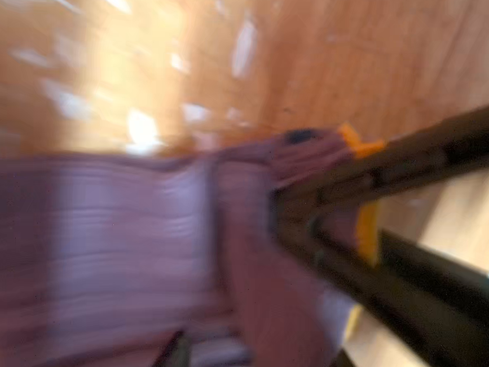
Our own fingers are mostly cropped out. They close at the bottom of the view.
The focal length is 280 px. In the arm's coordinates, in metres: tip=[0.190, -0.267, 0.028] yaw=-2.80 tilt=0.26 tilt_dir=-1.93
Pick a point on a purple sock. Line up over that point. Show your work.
Purple sock: pixel (127, 227)
Going straight down, the gripper lands at: (243, 322)
Gap right in the picture ≈ -0.037 m
Gap up in the picture ≈ 0.039 m
Picture right, in the arm's axes = (cos(yaw), sin(yaw)) = (cos(-2.80), sin(-2.80)) = (-0.942, -0.335)
Picture up, in the arm's axes = (-sin(yaw), cos(yaw)) = (0.335, -0.942)
Move = gap right × picture right + gap up × picture up = -0.037 × (-0.942, -0.335) + 0.039 × (0.335, -0.942) = (0.048, -0.024) m
Goal = tip + move = (0.190, -0.267) + (0.048, -0.024) = (0.238, -0.291) m
Length of the move = √(0.048² + (-0.024)²) = 0.054 m
Lined up already (within 0.02 m)? 0.054 ≥ 0.02, so no
